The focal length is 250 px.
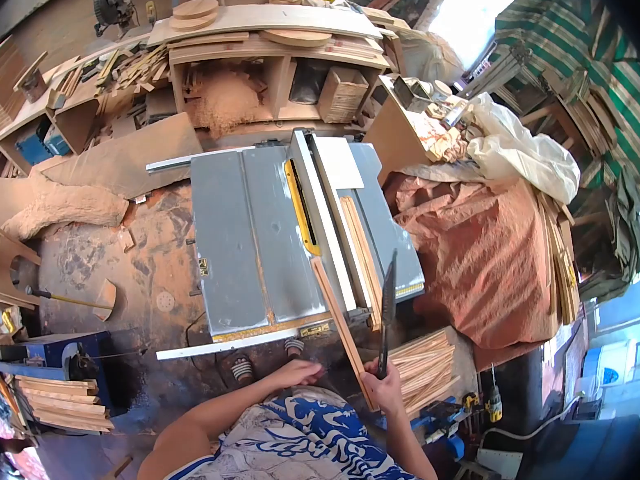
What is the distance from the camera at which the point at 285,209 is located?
740 millimetres

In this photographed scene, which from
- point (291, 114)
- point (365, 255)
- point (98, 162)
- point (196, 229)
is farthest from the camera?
point (291, 114)

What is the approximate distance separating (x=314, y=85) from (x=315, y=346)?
1855mm

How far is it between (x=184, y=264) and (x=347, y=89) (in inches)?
62.33

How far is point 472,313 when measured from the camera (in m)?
1.063

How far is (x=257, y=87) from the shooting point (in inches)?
63.73

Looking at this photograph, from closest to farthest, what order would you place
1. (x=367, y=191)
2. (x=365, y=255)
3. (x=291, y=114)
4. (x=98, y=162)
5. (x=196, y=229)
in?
(x=196, y=229) → (x=365, y=255) → (x=367, y=191) → (x=98, y=162) → (x=291, y=114)

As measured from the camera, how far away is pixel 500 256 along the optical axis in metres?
0.910

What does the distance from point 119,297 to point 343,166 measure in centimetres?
160.8

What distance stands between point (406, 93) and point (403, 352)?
1286 millimetres

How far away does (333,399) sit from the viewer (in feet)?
1.902

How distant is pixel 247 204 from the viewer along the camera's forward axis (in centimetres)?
71.3

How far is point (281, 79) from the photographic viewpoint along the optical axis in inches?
52.69

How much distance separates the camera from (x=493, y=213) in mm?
908

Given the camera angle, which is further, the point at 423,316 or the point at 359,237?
the point at 423,316

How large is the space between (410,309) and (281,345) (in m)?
0.841

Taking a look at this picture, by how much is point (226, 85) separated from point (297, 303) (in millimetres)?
1522

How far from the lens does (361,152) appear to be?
91.5 centimetres

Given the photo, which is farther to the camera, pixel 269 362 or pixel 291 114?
pixel 291 114

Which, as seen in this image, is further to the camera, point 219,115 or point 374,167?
point 219,115

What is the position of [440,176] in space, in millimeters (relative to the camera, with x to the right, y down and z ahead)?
(582, -306, 1091)

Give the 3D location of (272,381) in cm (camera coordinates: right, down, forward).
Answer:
(-10.5, 32.3, 50.5)

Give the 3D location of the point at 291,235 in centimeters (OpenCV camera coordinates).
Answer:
(-8.0, -1.4, 71.5)
